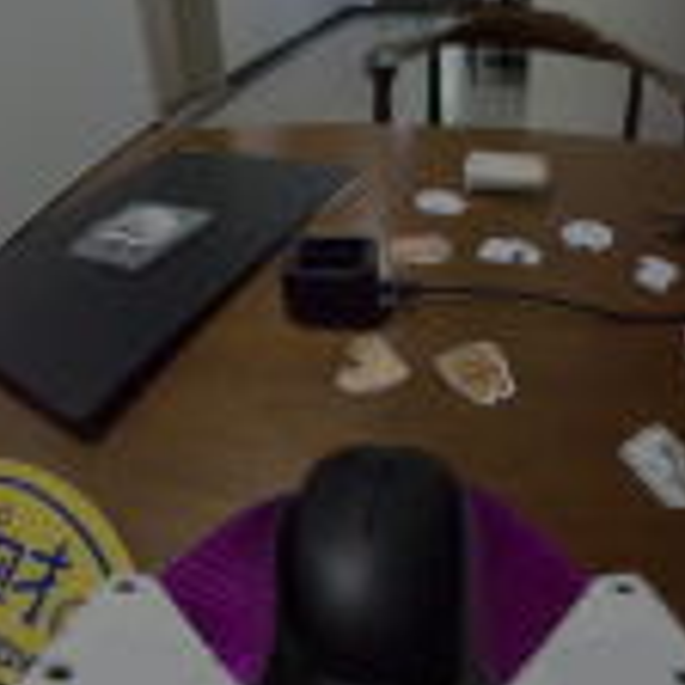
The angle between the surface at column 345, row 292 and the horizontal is 81°.
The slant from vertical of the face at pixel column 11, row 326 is 87°.
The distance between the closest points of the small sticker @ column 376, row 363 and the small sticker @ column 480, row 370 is 0.7 inches.
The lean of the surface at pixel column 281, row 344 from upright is 90°.
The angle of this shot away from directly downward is 48°.
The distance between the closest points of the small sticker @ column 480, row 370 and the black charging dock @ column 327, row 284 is 1.7 inches.
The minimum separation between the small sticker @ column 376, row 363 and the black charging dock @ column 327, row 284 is 0.4 inches.
